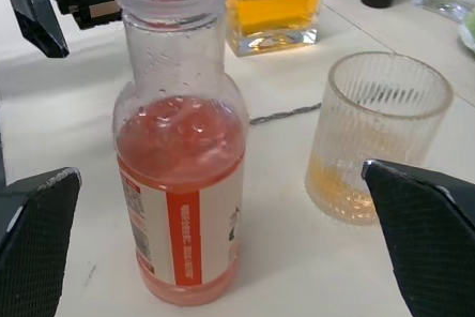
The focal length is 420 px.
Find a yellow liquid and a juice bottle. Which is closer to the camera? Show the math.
Yellow liquid: pixel (284, 2), depth ≈ 41.7 cm
Juice bottle: pixel (181, 122), depth ≈ 16.6 cm
Comparison: 16.6 < 41.7
Closer: juice bottle
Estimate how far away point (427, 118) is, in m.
0.221
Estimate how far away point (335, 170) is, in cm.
26.5
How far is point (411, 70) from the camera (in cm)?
25.8
